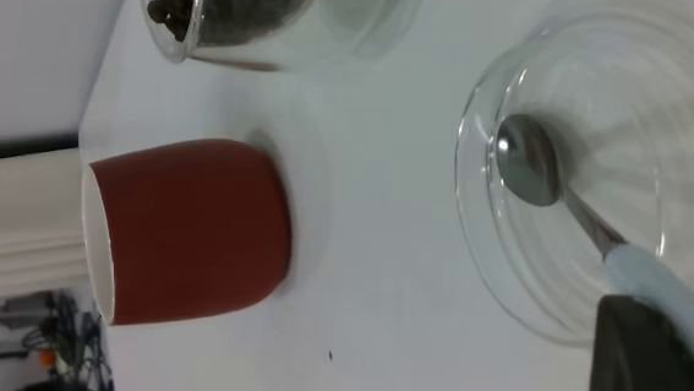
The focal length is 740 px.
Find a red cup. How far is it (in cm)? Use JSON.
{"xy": [189, 226], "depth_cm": 35.3}
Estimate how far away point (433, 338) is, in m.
0.28
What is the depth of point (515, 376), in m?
0.24
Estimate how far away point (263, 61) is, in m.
0.39
